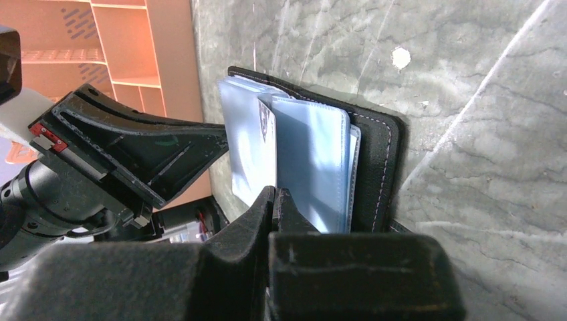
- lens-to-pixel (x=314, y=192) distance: 14 cm
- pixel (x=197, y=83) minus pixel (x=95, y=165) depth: 14 cm
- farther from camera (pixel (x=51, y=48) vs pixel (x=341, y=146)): Pixel (x=51, y=48)
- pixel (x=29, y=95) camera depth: 21 cm
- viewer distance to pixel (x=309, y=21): 13 cm
